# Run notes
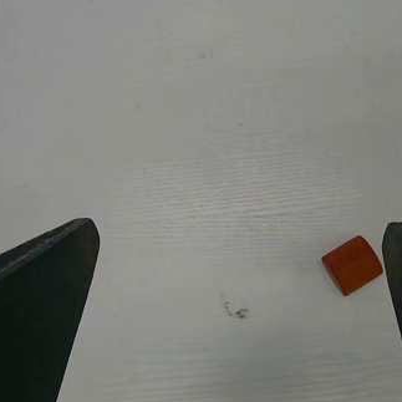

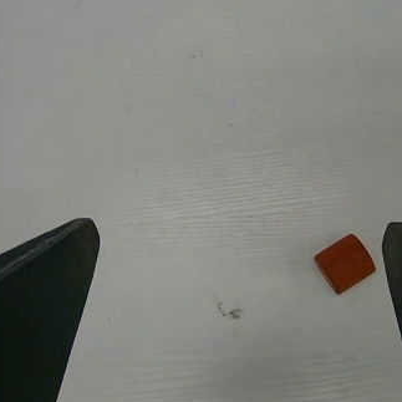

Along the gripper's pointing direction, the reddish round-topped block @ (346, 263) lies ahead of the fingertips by 7 centimetres.
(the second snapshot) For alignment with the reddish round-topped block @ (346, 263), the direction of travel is right.
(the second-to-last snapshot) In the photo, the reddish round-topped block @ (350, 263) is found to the right of the gripper.
